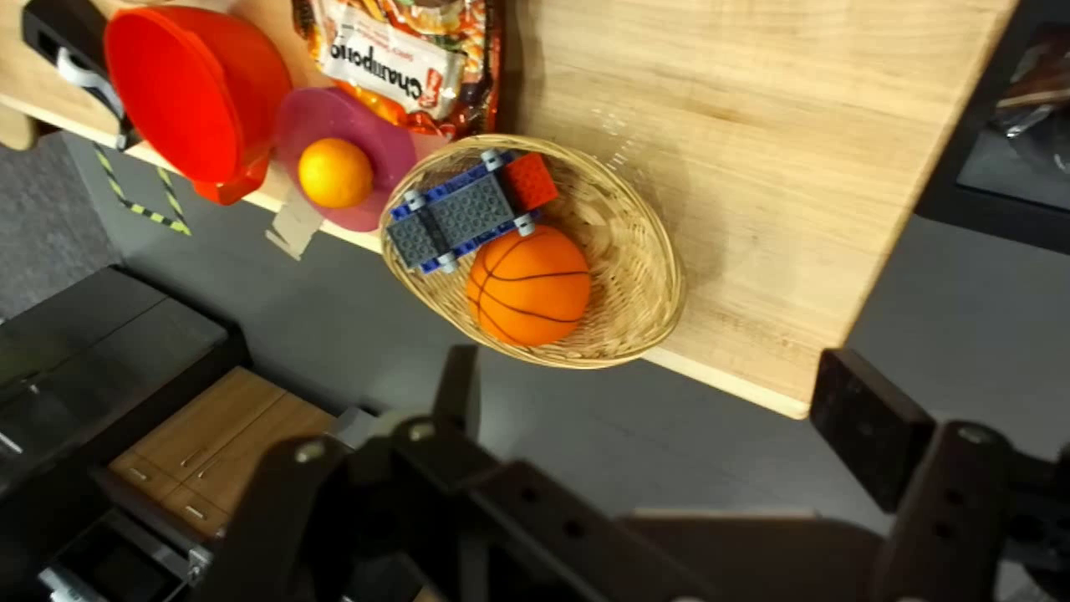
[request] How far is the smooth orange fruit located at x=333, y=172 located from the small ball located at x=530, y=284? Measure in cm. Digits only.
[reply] 19.5
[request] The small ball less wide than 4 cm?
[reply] no
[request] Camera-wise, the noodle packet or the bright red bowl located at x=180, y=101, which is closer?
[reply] noodle packet
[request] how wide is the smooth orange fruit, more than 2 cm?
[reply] yes
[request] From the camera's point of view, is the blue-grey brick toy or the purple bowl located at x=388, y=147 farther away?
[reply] purple bowl
